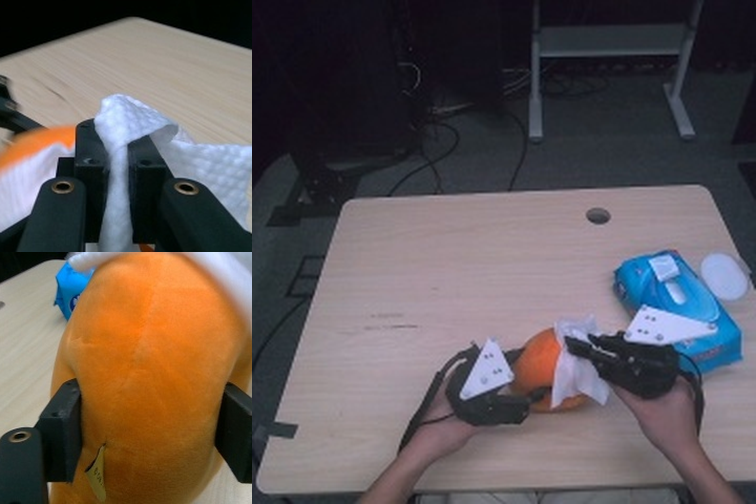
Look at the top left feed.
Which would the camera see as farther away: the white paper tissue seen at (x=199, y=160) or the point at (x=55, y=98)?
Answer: The point at (x=55, y=98)
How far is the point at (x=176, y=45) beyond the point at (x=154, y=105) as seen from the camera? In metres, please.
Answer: 0.161 m
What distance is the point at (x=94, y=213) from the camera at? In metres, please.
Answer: 0.077 m
